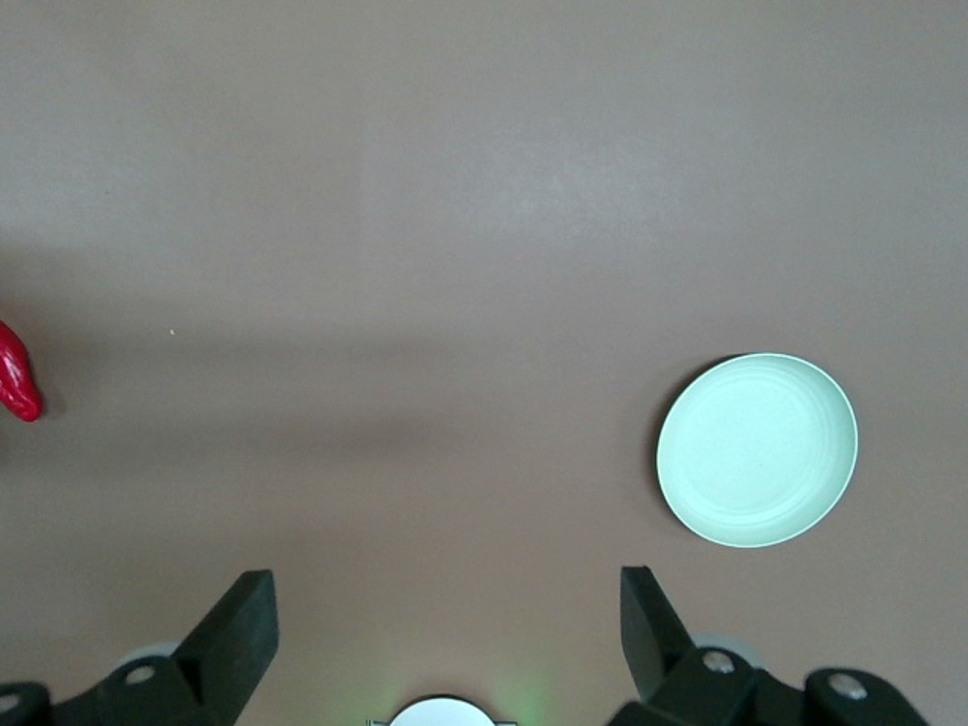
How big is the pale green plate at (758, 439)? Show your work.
Actual span ≈ 22.4 cm
Edge pixels: (684, 522), (830, 377)
Span in pixels = sqrt((830 - 684)^2 + (522 - 377)^2) = 206 px
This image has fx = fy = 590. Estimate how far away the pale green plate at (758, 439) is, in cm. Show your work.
Distance from the camera = focal length * actual span / span in pixels = 590 * 22.4 / 206 = 64.2 cm
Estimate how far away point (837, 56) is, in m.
0.58
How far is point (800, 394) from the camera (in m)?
0.64
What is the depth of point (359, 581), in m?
0.69
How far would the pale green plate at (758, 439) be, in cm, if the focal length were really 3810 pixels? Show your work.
Distance from the camera = focal length * actual span / span in pixels = 3810 * 22.4 / 206 = 414.3 cm
